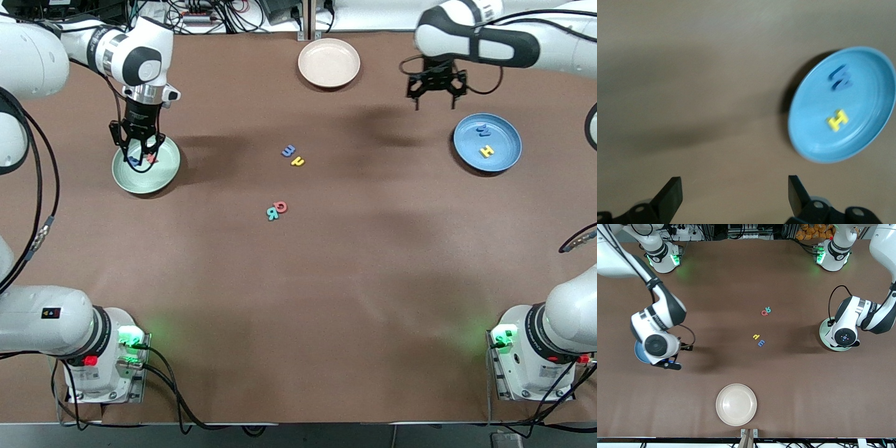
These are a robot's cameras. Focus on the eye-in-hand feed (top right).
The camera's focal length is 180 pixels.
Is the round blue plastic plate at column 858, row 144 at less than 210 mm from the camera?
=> no
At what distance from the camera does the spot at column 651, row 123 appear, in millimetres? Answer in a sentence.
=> From the lens, the spot at column 651, row 123 is about 256 mm away.
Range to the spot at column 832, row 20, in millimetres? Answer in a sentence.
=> By my estimate, the spot at column 832, row 20 is 260 mm from the camera.
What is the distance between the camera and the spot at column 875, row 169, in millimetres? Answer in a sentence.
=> The distance from the camera to the spot at column 875, row 169 is 405 mm.
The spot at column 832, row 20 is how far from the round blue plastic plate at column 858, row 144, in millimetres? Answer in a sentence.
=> A straight line from the round blue plastic plate at column 858, row 144 to the spot at column 832, row 20 would be 225 mm long.
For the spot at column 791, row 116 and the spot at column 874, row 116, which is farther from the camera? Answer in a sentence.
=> Comparing how far the spot at column 791, row 116 and the spot at column 874, row 116 are from the camera, the farther is the spot at column 874, row 116.
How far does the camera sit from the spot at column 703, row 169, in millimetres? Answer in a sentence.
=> From the viewpoint of this photo, the spot at column 703, row 169 is 303 mm away.
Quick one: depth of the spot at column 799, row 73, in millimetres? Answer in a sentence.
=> The distance between the lens and the spot at column 799, row 73 is 278 mm.
